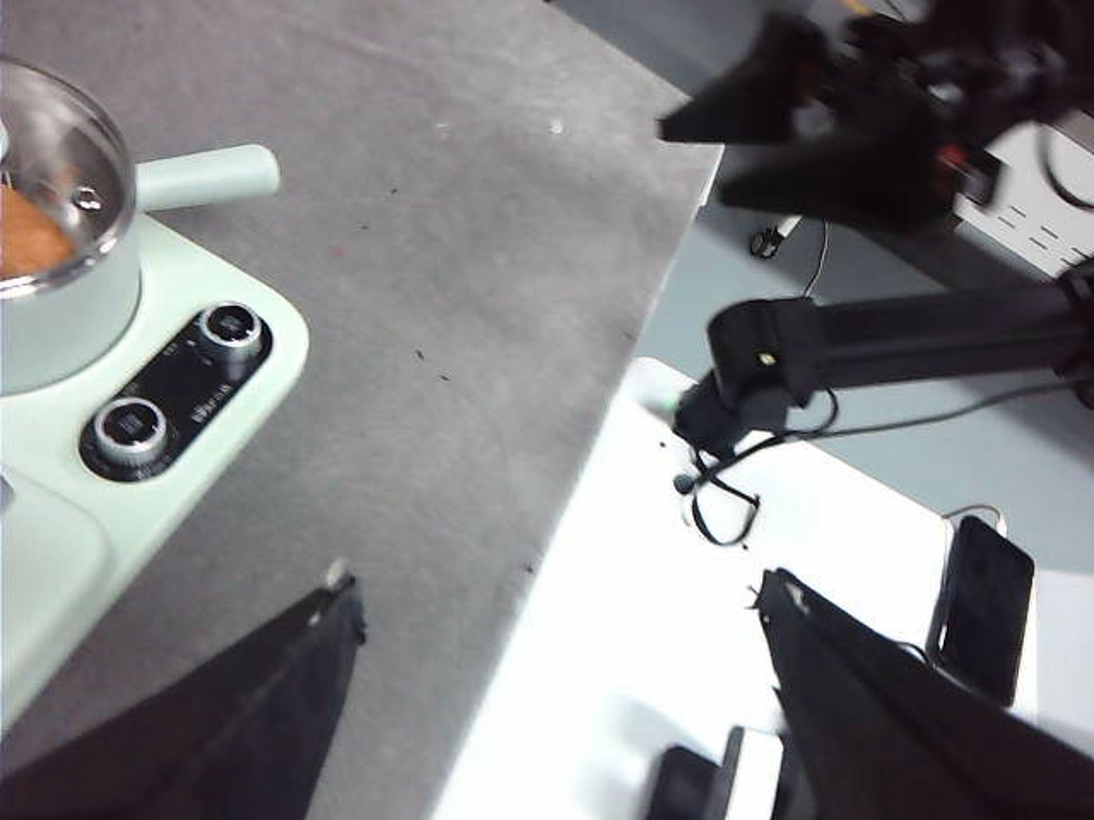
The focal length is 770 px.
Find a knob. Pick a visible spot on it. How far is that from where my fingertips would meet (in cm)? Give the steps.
Where the fingertips would meet: at (566, 597), depth ≈ 12.3 cm
Knob: at (130, 426), depth ≈ 41.4 cm
Forward = object depth − fingertip depth = 41.4 − 12.3 = 29.1 cm
Right of the fingertips ≈ -22.9 cm
Down from the fingertips ≈ -2.1 cm
Total distance = √(forward² + right² + down²) = √(29.1² + (-22.9)² + (-2.1)²) = 37.1 cm
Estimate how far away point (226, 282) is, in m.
0.496
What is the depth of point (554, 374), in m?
0.635
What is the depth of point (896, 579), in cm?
64.6
